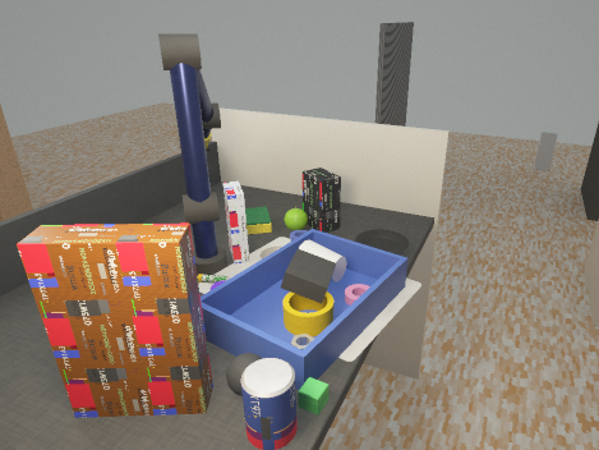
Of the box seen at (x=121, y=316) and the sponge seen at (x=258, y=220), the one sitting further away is the sponge.
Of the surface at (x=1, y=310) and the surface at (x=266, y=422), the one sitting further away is the surface at (x=1, y=310).
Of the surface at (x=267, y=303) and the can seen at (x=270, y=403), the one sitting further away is the surface at (x=267, y=303).
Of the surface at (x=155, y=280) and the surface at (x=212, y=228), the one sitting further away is the surface at (x=212, y=228).
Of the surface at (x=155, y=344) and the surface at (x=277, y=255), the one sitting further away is the surface at (x=277, y=255).
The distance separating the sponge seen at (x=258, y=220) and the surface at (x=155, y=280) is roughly 67.2 centimeters.
